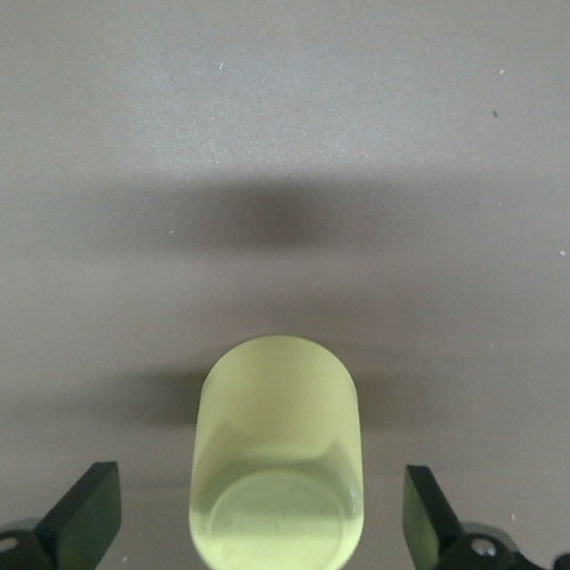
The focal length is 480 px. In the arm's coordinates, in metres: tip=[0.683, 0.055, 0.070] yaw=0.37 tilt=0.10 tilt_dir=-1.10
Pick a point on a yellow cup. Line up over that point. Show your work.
Yellow cup: at (277, 463)
Going straight down, the gripper lands at: (266, 476)
Offset right in the image ≈ 0.004 m
Offset up in the image ≈ 0.012 m
Image right, in the arm's axes = (cos(yaw), sin(yaw)) = (cos(0.37), sin(0.37)) = (0.932, 0.362)
Image up, in the arm's axes = (-sin(yaw), cos(yaw)) = (-0.362, 0.932)
Move = offset right * image right + offset up * image up = 0.004 * (0.932, 0.362) + 0.012 * (-0.362, 0.932) = (-0.001, 0.013) m
Target = tip + move = (0.683, 0.055) + (-0.001, 0.013) = (0.682, 0.068) m
Length of the move = sqrt((-0.001)^2 + 0.013^2) = 0.013 m
Lined up before the move (within 0.02 m)? 0.013 < 0.02, so yes
